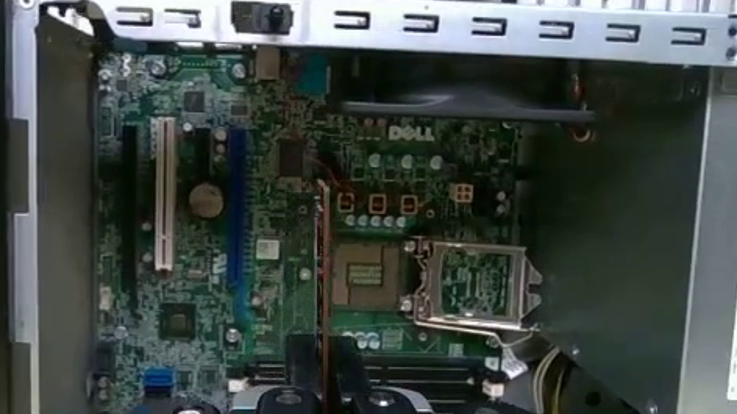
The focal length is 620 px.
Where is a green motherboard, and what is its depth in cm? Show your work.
Location: (219, 144)
Endpoints: (97, 231), (517, 231)
Apparent size = 517 - 97 = 420 px
Physical size ≈ 24.8 cm
Distance from the camera = focal length * physical size / apparent size = 620 * 24.8 / 420 = 36.6 cm
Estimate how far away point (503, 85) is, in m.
0.216
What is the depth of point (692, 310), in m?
0.225
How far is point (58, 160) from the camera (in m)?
0.310
